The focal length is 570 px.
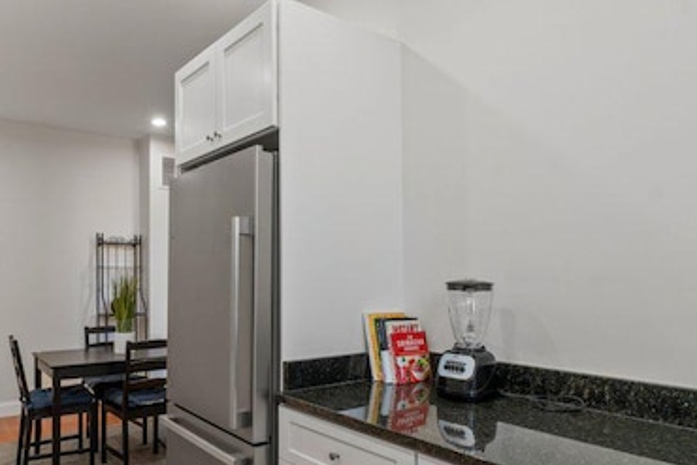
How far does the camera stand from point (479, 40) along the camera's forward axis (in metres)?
2.18

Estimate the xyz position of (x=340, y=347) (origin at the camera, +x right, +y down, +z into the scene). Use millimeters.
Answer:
(-37, 438, 2114)

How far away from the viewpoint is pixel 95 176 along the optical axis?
18.4ft

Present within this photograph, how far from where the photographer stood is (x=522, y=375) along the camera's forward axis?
75.3 inches

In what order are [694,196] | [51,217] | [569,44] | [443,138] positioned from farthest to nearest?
[51,217]
[443,138]
[569,44]
[694,196]

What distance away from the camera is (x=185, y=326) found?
2.27 metres

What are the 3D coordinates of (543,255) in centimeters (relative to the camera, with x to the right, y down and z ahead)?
(63, 8, 191)

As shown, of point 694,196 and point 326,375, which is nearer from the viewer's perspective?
point 694,196

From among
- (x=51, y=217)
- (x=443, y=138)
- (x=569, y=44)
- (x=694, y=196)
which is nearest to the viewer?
(x=694, y=196)

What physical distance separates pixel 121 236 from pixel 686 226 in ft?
17.3

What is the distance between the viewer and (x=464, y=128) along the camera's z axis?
219cm

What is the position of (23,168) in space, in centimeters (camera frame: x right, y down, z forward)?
(-309, -60, 521)

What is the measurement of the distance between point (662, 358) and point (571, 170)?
24.3 inches

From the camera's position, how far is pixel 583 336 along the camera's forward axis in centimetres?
179

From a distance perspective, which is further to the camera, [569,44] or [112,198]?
[112,198]

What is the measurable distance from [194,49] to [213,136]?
1.63m

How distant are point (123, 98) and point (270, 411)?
3523 millimetres

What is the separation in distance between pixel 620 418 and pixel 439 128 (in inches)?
47.3

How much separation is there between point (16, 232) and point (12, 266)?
1.05 feet

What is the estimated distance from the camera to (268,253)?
1.96 metres

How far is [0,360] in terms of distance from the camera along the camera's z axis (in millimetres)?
4923

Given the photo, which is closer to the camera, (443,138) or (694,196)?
(694,196)

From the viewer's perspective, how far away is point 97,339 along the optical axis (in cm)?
515
